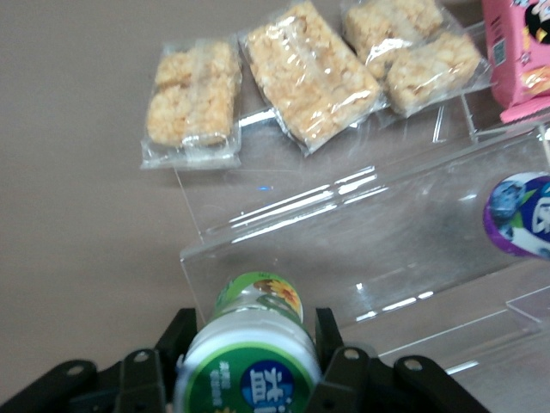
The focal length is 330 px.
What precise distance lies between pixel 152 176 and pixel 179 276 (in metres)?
0.089

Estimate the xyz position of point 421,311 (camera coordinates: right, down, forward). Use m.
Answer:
(0.126, 0.092, 0.290)

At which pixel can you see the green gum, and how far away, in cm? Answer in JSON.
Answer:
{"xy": [250, 356], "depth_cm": 11.2}

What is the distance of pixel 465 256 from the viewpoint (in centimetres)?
20.7

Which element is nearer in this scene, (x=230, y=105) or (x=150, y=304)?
(x=230, y=105)

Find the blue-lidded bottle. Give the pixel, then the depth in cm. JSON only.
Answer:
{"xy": [520, 216], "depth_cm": 17.0}

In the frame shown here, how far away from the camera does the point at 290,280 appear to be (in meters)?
0.214

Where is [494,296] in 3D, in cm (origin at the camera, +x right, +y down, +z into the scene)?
(19.1, 7.9, 29.0)

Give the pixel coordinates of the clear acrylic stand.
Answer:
(362, 232)

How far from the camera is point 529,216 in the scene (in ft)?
0.534

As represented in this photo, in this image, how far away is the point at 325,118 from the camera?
0.233 meters

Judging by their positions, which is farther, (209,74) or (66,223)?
(66,223)

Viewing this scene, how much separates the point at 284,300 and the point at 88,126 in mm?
237

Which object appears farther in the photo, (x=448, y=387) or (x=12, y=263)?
(x=12, y=263)

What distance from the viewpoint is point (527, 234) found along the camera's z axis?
16.6cm

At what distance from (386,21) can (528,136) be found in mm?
128

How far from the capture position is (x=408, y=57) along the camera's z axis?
0.234 metres

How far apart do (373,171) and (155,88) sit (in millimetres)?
186

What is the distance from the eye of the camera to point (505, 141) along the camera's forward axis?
20.0 centimetres

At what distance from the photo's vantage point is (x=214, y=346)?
112 millimetres
